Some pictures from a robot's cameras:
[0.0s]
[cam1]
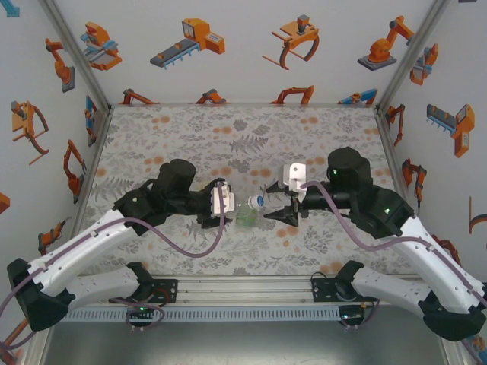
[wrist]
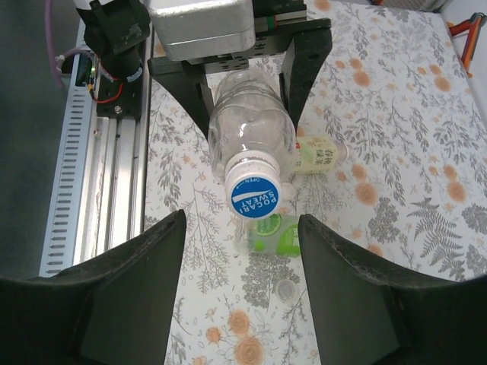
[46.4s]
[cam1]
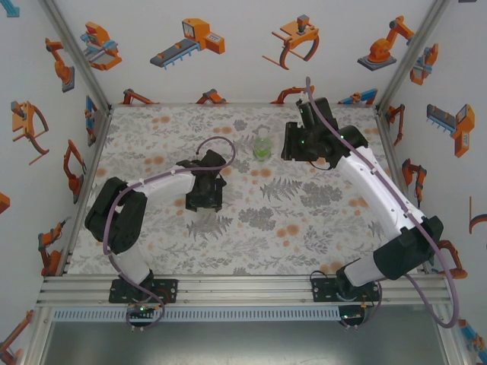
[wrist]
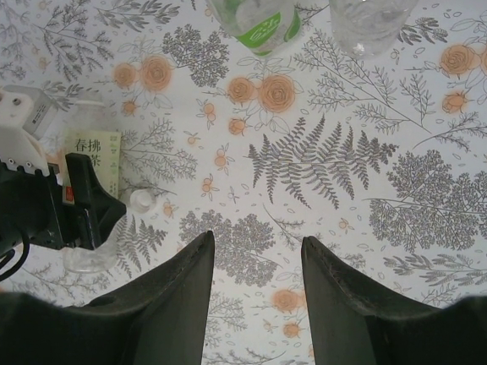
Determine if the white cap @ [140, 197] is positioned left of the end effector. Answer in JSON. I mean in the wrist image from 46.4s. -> {"value": true}
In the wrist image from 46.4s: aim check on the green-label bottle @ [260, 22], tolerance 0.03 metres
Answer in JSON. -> {"value": true}
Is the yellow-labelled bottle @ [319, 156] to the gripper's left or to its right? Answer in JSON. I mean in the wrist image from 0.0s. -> {"value": "right"}
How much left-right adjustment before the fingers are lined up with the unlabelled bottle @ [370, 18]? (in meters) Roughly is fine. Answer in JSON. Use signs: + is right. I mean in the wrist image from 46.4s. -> {"right_m": 0.11}
